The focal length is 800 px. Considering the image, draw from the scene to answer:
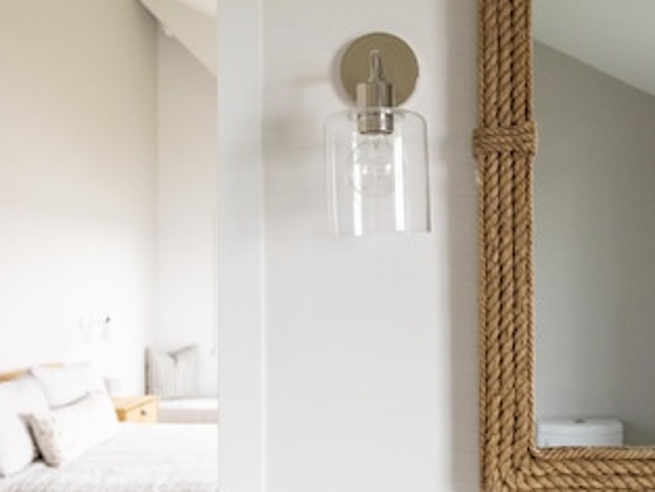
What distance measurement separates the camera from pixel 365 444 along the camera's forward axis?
1221 millimetres

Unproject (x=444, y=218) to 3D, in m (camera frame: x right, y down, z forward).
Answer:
(0.18, -0.04, 1.23)

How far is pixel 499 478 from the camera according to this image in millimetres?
1160

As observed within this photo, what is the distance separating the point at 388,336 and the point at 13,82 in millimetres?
3796

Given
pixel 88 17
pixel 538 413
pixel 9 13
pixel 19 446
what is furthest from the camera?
pixel 88 17

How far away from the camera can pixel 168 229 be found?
6.81 metres

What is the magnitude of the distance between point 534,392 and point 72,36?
185 inches

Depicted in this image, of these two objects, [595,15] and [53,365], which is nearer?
[595,15]

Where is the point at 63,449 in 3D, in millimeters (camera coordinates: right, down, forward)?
(-1156, 902, 3634)

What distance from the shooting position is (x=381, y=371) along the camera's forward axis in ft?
4.03

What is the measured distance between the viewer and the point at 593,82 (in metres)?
1.22

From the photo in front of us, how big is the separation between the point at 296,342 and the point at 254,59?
0.44 m

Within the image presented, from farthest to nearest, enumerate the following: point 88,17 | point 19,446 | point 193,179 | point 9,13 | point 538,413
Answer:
point 193,179 → point 88,17 → point 9,13 → point 19,446 → point 538,413

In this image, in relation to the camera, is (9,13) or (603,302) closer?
(603,302)

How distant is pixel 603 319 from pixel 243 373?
556 millimetres

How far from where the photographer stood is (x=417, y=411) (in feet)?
3.99

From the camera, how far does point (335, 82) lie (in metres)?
1.27

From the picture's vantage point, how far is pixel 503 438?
1.16 meters

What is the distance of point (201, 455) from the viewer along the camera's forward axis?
370 centimetres

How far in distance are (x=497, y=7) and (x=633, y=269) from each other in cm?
45

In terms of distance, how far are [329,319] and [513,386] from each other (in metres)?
0.30

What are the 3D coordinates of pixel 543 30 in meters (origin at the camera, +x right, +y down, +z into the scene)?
(0.33, -0.33, 1.22)

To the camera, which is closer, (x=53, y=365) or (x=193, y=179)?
(x=53, y=365)
